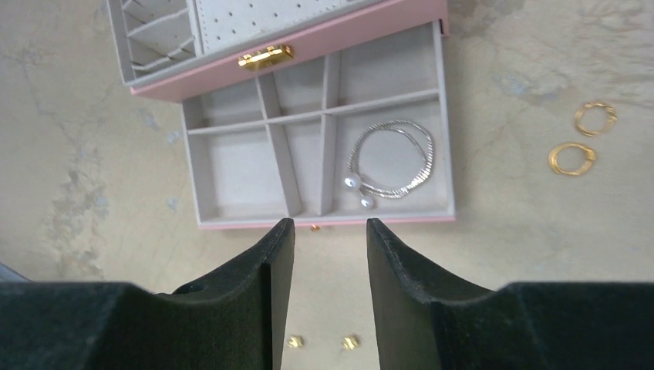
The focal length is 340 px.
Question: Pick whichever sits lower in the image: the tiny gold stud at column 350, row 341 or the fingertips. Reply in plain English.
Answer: In the image, the tiny gold stud at column 350, row 341 appears lower than the fingertips.

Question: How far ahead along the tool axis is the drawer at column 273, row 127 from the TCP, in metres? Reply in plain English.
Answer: Along the gripper's pointing direction, the drawer at column 273, row 127 lies ahead of the fingertips by 0.126 metres.

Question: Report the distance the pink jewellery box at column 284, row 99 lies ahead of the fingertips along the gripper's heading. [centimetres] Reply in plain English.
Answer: Moving straight along its axis, the tool tip reaches the level of the pink jewellery box at column 284, row 99 after 15.3 centimetres.

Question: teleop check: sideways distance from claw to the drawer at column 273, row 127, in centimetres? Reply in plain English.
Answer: The lateral move that lines the hand up with the drawer at column 273, row 127 is 4.6 centimetres to the left.

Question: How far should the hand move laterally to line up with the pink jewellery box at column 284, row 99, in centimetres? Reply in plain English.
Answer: Measured sideways from the fingers, the position of the pink jewellery box at column 284, row 99 is 3.9 centimetres to the left.

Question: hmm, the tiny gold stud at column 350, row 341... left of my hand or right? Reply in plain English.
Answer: From the hand's current position, the tiny gold stud at column 350, row 341 is to the right.

